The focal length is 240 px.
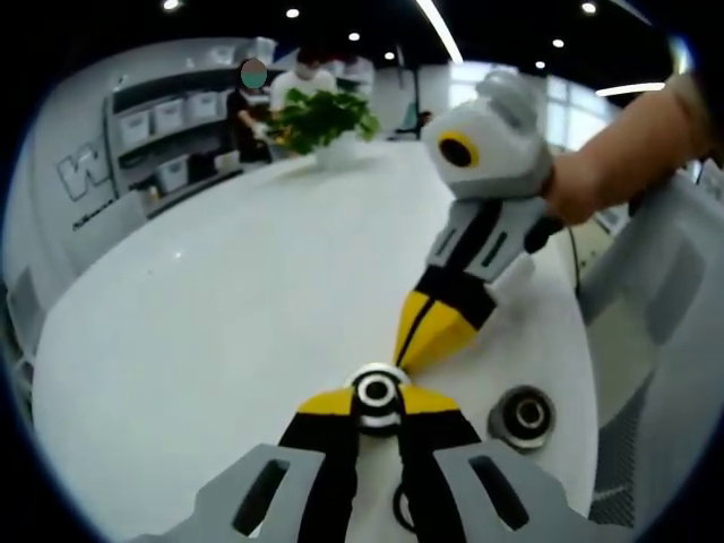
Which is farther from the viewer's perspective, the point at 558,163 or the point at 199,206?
the point at 199,206

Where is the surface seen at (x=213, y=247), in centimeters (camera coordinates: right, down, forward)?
(-26.0, -5.0, 33.4)

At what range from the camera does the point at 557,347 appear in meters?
0.147

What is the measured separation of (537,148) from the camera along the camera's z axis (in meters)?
0.102

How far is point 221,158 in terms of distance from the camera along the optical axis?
1.708 metres

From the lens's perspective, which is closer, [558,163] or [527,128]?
[527,128]

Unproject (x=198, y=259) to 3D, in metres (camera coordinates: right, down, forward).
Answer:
(-0.268, -0.028, 0.304)

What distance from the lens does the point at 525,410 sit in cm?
9.9

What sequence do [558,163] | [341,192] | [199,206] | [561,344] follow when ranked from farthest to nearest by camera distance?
[199,206]
[341,192]
[561,344]
[558,163]

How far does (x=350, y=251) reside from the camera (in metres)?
0.283

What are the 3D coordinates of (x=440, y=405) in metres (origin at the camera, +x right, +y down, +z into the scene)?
(0.027, 0.050, 0.082)

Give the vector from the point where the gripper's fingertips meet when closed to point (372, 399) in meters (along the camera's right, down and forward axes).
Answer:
(-0.003, 0.007, 0.002)

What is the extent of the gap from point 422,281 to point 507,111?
124mm

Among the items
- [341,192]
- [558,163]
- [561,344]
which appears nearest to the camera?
[558,163]

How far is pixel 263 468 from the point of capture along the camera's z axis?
51 mm

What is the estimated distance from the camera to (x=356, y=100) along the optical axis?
23.38 inches

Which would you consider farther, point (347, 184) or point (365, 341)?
point (347, 184)

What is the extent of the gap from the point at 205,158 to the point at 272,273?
214.2cm

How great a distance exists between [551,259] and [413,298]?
0.741ft

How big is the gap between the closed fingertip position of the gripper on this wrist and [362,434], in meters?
0.033

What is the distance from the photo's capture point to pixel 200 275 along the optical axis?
0.266m

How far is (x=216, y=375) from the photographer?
149mm

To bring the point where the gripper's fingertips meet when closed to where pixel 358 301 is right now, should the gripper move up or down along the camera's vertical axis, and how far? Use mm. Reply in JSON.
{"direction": "up", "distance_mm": 37}

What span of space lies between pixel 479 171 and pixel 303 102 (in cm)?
73.6

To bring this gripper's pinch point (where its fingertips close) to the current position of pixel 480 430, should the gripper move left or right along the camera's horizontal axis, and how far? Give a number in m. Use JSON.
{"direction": "right", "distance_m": 0.061}

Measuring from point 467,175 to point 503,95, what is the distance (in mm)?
59

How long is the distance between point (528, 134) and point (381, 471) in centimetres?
20.8
